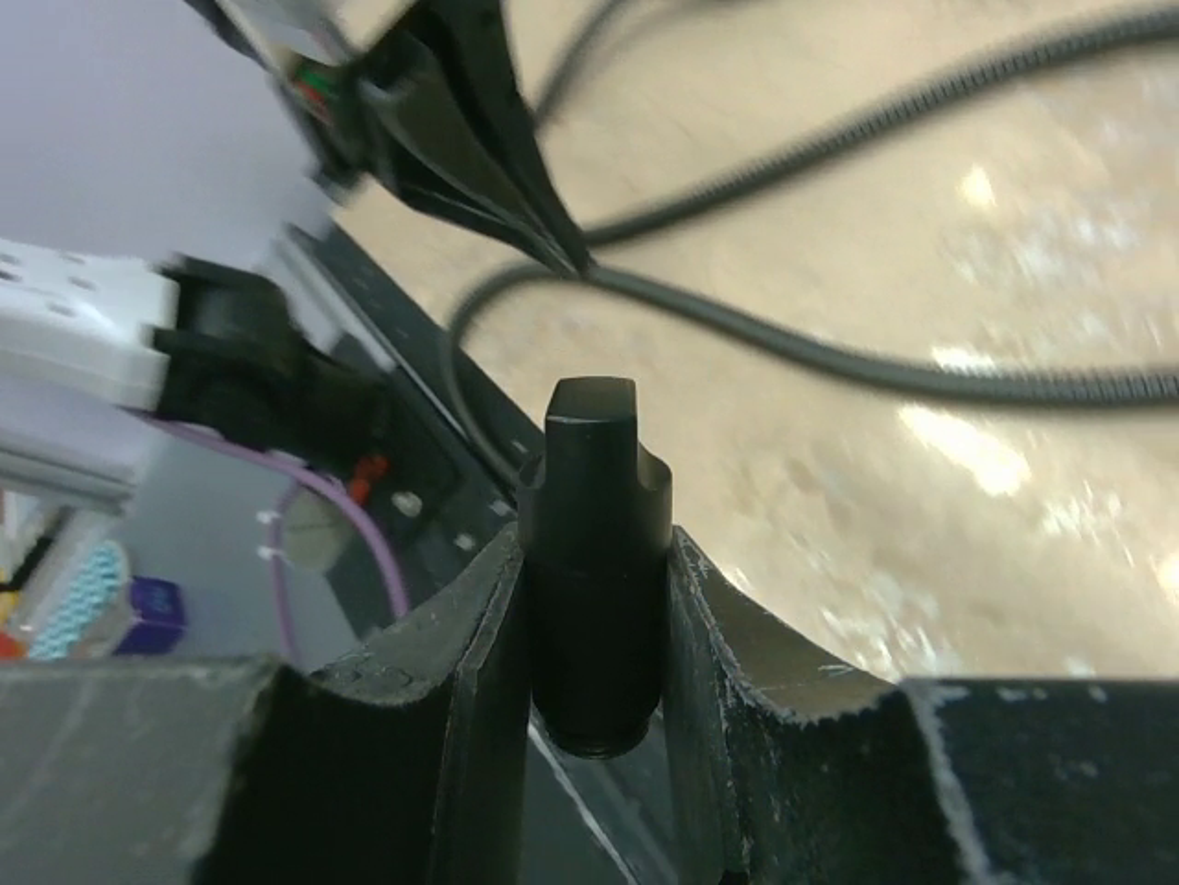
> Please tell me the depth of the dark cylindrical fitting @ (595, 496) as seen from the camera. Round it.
Approximately 11cm.
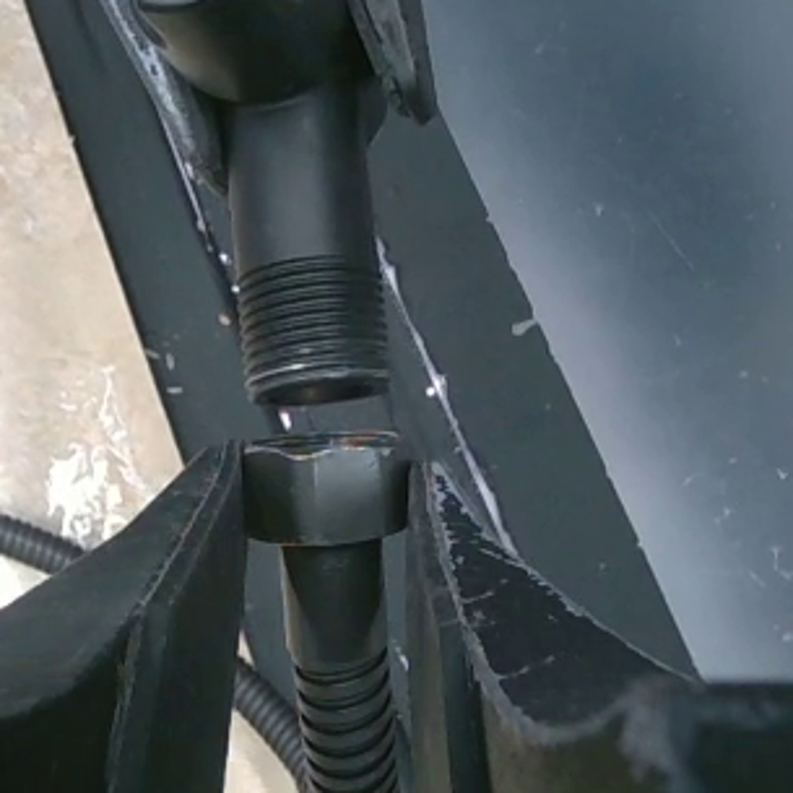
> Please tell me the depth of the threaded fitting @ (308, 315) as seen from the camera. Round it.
Approximately 13cm.
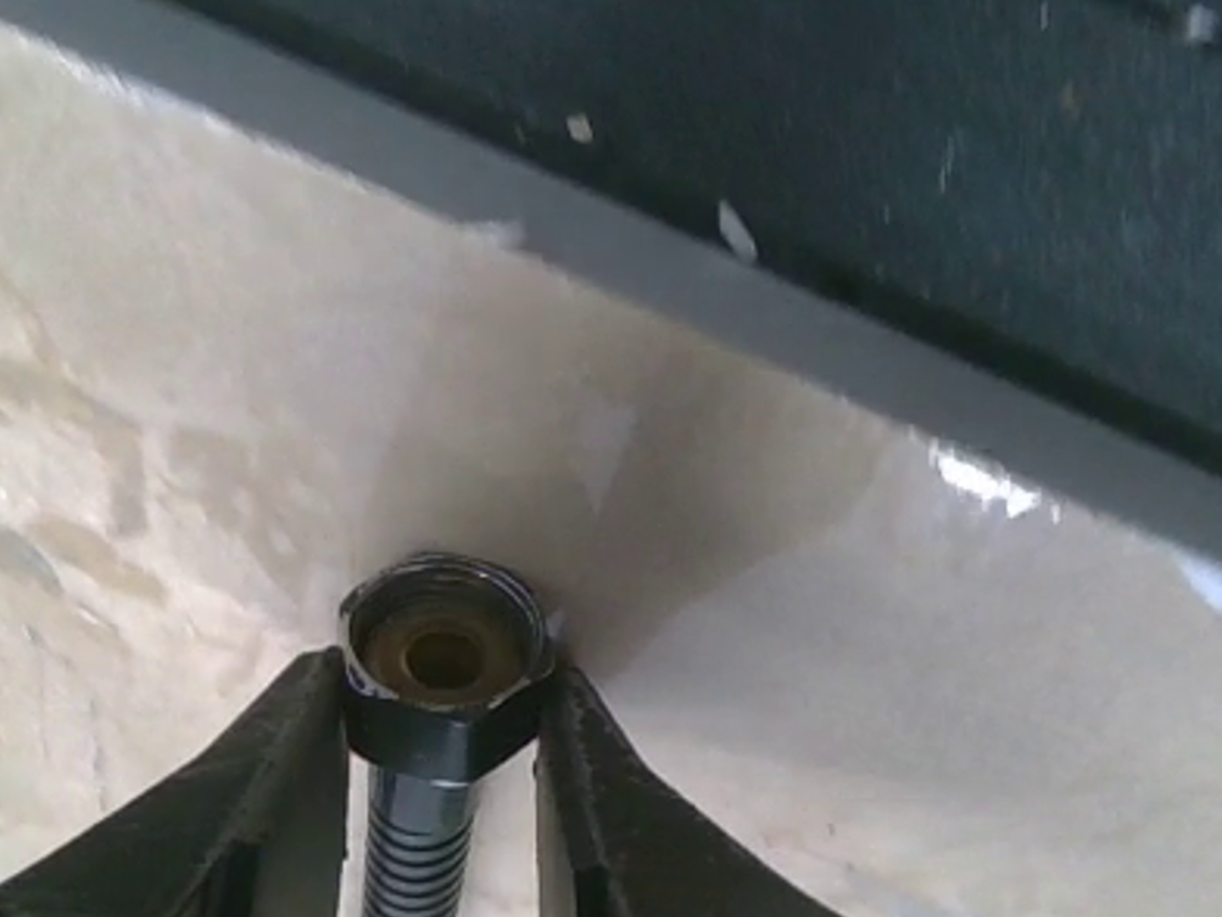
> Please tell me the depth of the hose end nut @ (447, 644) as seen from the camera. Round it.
Approximately 14cm.
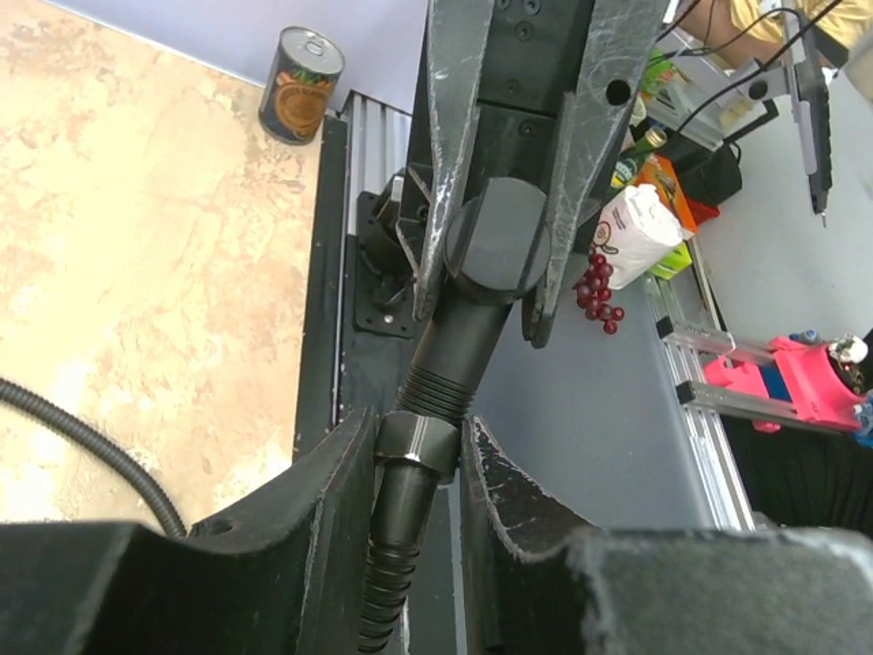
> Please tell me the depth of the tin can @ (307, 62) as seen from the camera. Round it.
Approximately 58cm.
